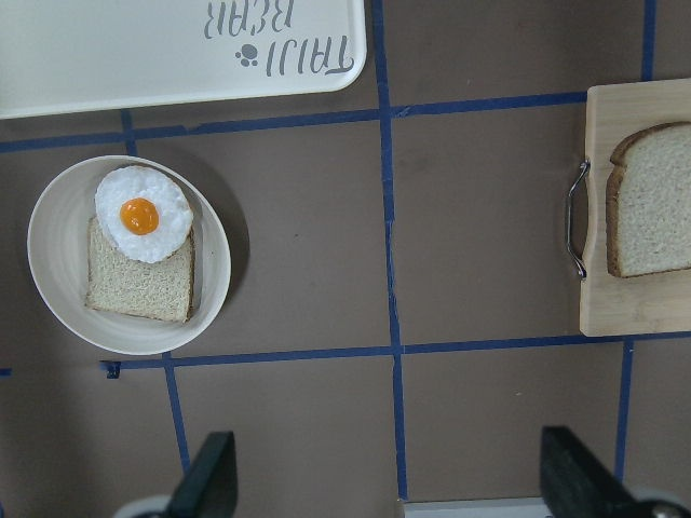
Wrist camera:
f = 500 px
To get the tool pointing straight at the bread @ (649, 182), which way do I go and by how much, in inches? 10.3 to the right; 3.9 up
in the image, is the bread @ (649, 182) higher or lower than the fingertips higher
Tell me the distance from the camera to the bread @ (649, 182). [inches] 17.8
